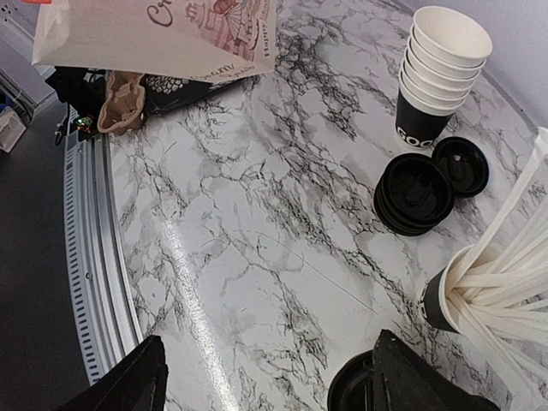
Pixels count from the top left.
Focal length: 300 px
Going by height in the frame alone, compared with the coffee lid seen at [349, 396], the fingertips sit higher.
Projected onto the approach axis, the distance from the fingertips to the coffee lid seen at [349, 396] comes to 4.1 centimeters.
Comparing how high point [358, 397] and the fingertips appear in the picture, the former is lower.
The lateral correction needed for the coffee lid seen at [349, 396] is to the right.
